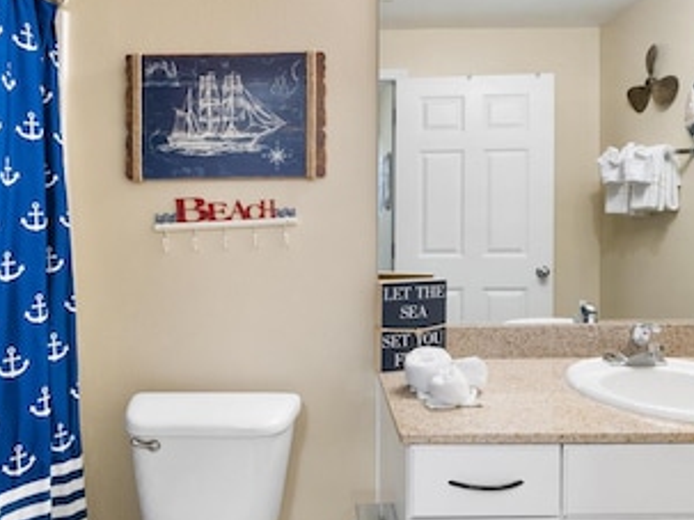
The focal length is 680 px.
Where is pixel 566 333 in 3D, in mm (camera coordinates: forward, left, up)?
(2060, -661, -228)

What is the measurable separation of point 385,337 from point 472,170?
1.85 feet

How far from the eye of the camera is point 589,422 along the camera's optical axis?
4.69 ft

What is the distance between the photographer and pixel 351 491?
6.75ft

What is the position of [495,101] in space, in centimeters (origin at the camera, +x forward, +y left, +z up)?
(207, -43, 45)

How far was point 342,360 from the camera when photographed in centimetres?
206

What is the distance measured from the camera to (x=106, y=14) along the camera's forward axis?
207cm

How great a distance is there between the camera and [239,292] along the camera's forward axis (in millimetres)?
2056

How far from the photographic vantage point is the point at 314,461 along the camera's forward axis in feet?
6.74

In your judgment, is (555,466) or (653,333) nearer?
(555,466)

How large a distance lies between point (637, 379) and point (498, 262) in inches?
20.1

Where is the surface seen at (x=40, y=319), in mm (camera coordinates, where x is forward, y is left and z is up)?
(1756, 812, -161)

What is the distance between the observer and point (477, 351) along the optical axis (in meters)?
2.03

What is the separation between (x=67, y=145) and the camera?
2.06 m

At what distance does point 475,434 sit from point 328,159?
1.01 metres

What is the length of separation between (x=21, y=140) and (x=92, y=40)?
0.47 meters

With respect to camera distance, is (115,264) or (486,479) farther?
(115,264)

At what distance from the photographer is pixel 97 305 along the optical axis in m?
2.05

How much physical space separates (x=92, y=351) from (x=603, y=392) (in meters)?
1.46

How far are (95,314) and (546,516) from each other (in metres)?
1.41

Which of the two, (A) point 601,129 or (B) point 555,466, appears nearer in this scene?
(B) point 555,466
